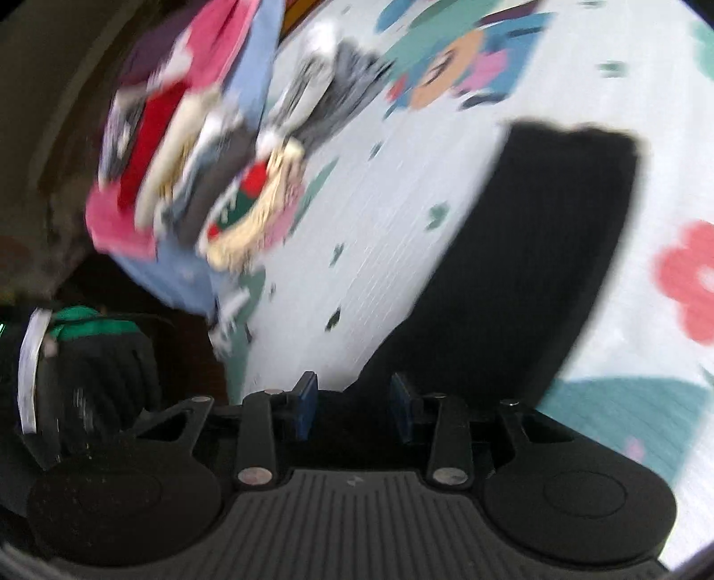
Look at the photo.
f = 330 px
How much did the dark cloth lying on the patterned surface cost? I can't tell its price from a photo.
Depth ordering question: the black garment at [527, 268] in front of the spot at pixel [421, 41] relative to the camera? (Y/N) Y
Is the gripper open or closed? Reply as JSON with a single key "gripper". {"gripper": "open"}
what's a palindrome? A palindrome is a word or phrase that reads the same forwards and backwards, like "level".
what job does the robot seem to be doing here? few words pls Folding or sorting laundry
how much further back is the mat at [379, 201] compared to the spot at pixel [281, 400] 24.7 centimetres
